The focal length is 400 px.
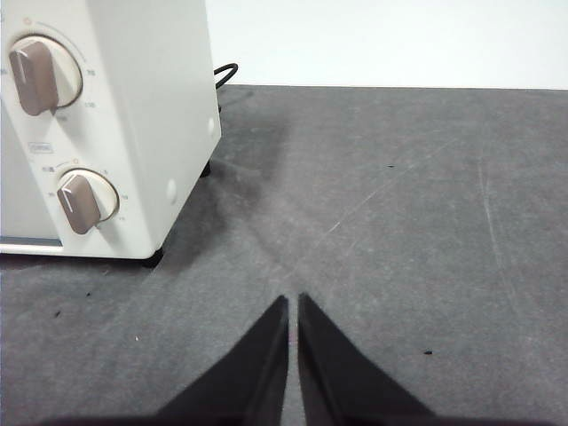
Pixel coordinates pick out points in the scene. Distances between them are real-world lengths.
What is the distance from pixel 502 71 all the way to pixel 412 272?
487 millimetres

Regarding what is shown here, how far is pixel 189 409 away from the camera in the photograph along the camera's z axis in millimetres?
67

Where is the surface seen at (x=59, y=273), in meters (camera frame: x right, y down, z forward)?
(-0.175, 0.047, 0.303)

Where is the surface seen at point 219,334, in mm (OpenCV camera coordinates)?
(-46, 78, 256)

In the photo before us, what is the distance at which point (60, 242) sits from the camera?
0.910ft

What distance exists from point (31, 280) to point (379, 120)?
17.47 inches

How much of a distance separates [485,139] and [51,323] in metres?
0.489

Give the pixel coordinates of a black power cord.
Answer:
(234, 67)

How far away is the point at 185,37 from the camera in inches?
12.34

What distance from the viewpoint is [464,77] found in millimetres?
643

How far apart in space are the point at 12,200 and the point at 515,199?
16.31 inches

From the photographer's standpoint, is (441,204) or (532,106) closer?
(441,204)

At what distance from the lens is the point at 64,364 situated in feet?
0.783

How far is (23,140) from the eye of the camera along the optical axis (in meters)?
0.231

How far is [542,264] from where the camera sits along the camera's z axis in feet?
1.013

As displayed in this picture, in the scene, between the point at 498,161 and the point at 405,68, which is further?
the point at 405,68

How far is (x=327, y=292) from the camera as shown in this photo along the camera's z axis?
0.286 metres
